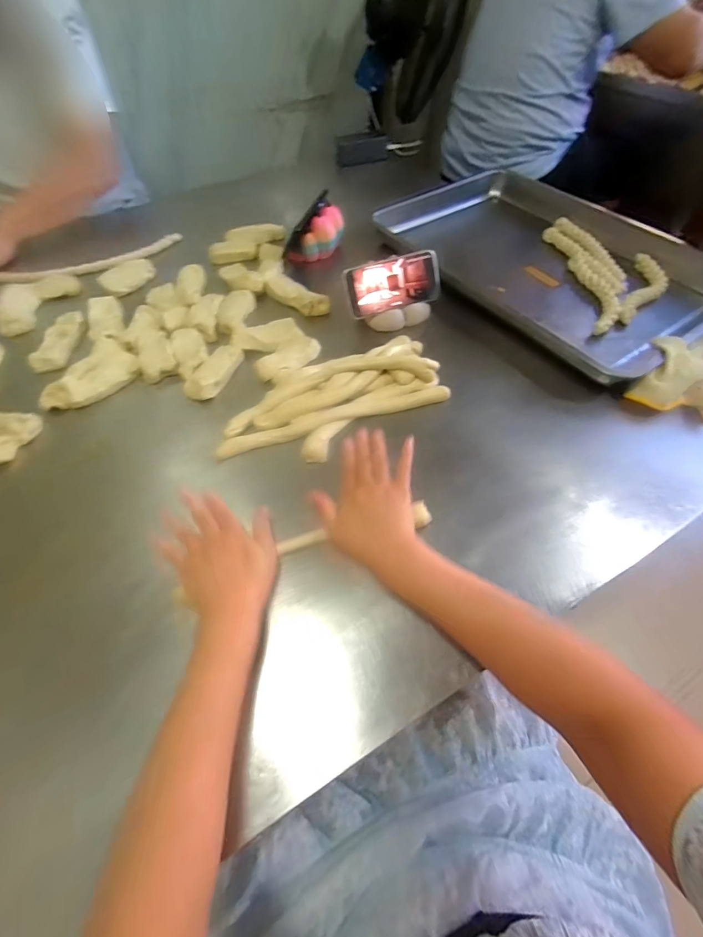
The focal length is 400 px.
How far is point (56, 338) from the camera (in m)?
0.623
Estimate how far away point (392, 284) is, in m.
0.631
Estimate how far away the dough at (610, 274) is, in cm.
70.4
